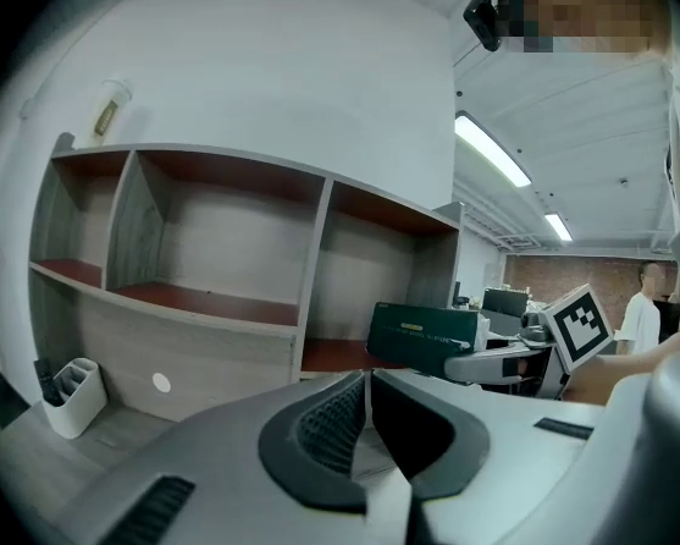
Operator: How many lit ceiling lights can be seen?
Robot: Two lit ceiling lights can be seen.
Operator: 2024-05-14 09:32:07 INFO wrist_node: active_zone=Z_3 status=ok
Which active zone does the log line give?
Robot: Z_3
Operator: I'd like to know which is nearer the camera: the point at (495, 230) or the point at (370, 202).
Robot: point at (370, 202)
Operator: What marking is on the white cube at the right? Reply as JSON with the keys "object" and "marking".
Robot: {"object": "white cube", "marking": "black and white square marker pattern"}
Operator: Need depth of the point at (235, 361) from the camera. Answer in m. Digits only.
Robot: 0.337
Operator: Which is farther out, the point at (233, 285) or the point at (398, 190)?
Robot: point at (398, 190)
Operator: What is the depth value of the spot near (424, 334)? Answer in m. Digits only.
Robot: 0.205
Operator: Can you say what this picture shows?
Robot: A wide-angle view past a gripper shows a wooden desk shelf with mostly empty compartments, a dark green box by its right end, and an office area with a person in the background.
